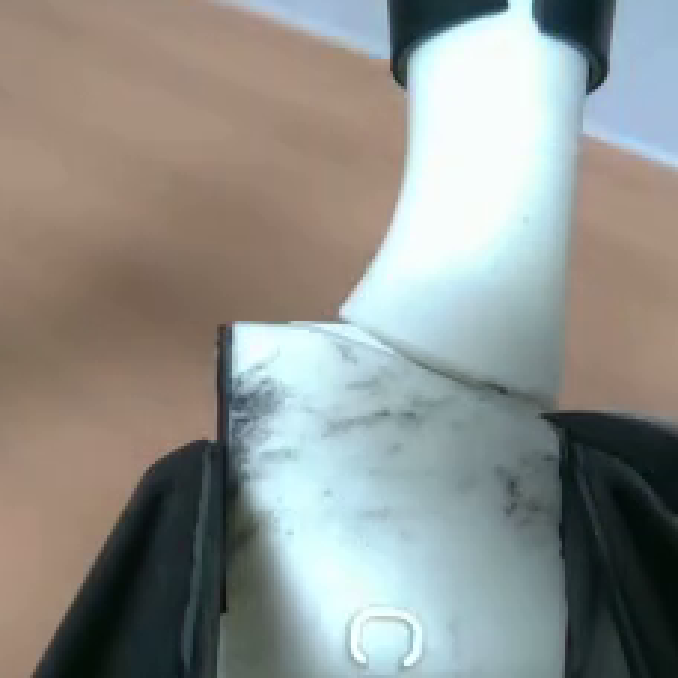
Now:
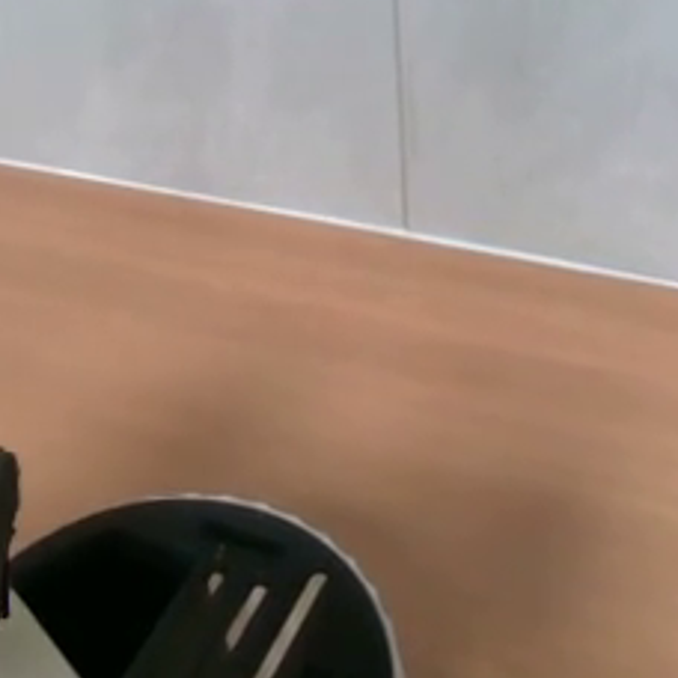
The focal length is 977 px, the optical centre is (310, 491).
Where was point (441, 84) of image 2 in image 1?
out of view
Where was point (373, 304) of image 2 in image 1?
out of view
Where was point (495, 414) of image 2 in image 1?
out of view
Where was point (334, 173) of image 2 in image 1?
out of view
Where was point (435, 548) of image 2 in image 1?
out of view
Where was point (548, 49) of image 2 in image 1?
out of view
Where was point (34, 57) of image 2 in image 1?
out of view
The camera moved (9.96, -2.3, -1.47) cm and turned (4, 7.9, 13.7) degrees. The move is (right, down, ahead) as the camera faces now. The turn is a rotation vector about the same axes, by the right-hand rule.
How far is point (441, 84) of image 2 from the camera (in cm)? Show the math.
Match in image 1: out of view, so can't triangulate
Depth ≈ 58.7 cm
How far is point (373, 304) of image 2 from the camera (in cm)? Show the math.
Match in image 1: out of view, so can't triangulate
Depth ≈ 64.8 cm
